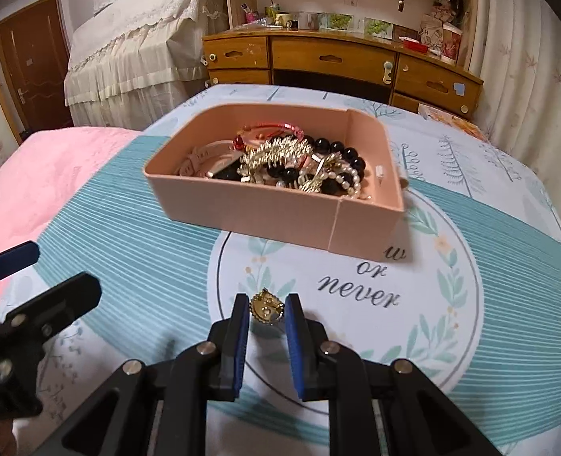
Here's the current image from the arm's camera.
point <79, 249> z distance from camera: 16.6 centimetres
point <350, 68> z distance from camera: 75.3 centimetres
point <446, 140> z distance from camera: 27.5 centimetres
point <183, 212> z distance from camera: 17.2 centimetres
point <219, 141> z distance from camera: 22.3 centimetres
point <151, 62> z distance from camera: 89.3 centimetres
